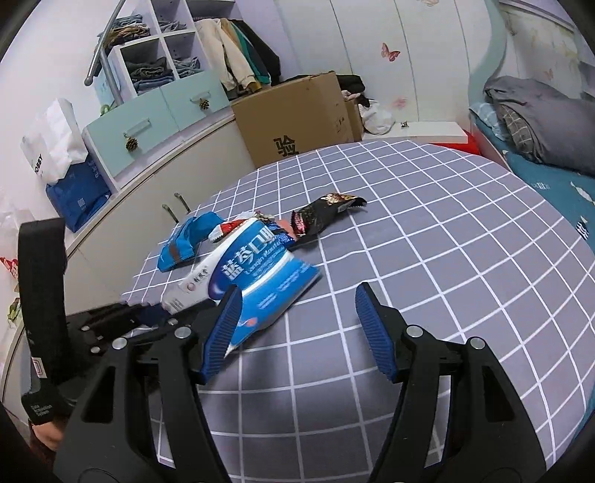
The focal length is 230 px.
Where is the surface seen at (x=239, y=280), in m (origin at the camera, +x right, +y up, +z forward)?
(-0.047, -0.040, 0.172)

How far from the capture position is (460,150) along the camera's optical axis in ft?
3.161

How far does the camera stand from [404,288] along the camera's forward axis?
0.153 m

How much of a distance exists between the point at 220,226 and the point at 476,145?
1.452 metres

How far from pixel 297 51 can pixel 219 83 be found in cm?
64.3

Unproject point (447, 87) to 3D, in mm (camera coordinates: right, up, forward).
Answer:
(938, 901, 1016)

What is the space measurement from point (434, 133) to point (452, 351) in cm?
135.6

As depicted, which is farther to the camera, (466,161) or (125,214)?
(125,214)

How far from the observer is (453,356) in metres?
0.061

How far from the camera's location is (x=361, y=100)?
1185 mm

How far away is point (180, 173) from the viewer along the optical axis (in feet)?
2.576

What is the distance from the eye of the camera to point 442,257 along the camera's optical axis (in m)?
0.159

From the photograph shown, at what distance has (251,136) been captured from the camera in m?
1.025

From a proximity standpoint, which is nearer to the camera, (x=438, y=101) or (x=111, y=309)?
(x=111, y=309)

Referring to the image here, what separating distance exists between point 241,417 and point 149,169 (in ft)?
2.730

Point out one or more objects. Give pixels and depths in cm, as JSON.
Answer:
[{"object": "dark wrapper", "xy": [324, 216], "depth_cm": 22.6}, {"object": "blue snack bag", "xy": [179, 249], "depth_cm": 24.8}, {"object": "cardboard box", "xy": [298, 115], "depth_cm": 88.3}]

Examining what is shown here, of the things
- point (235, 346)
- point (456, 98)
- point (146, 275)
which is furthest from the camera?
point (456, 98)

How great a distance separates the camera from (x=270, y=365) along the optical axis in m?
0.138
